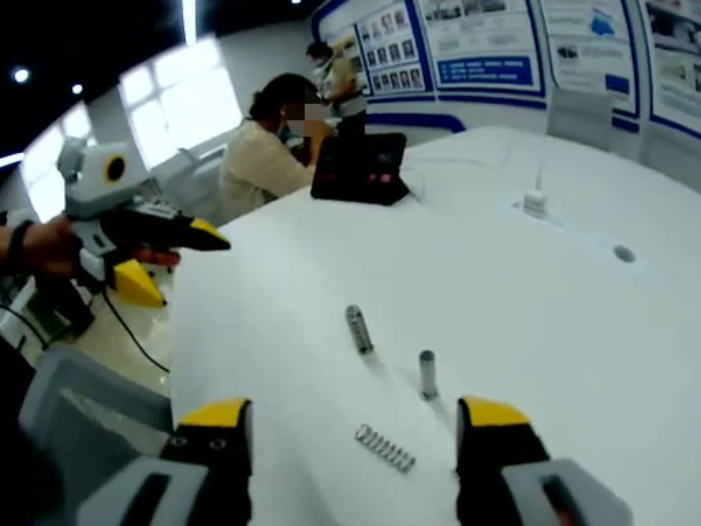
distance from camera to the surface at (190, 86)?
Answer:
About 3161 millimetres
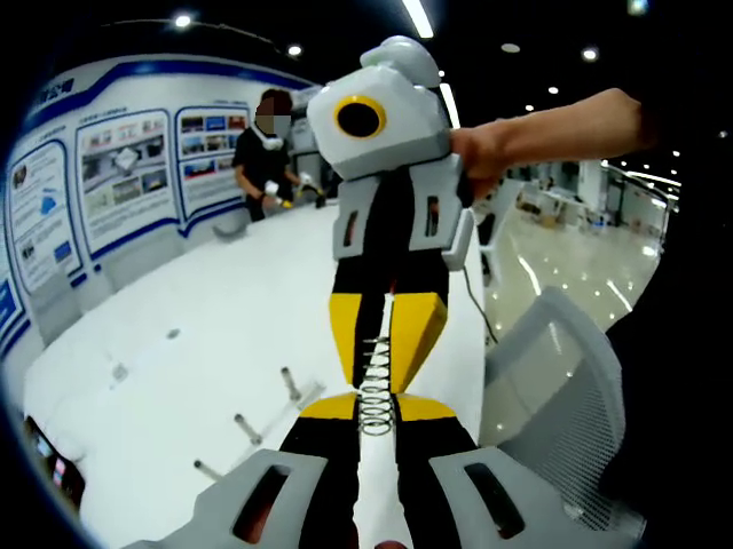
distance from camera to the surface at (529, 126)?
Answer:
About 146 millimetres
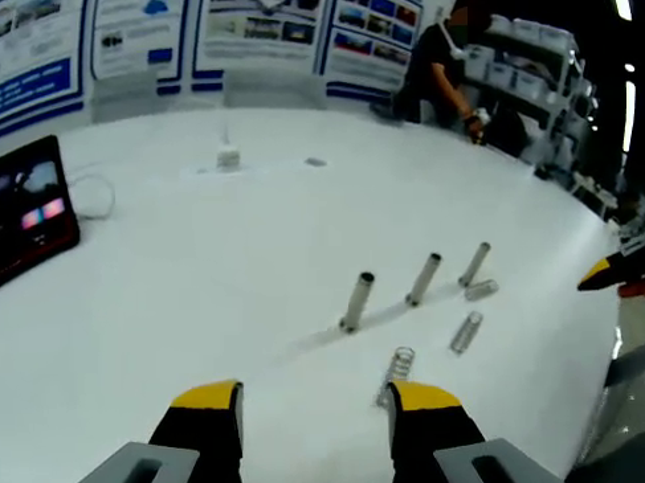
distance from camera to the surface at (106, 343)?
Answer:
About 162 millimetres
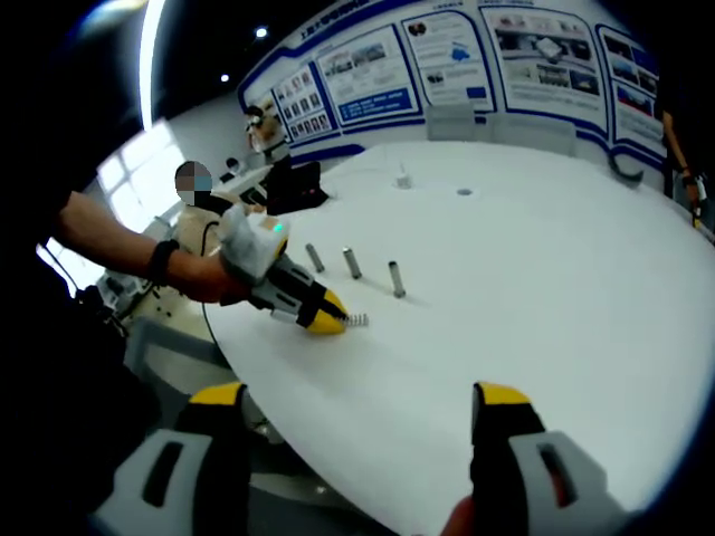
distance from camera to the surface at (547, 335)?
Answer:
About 209 millimetres
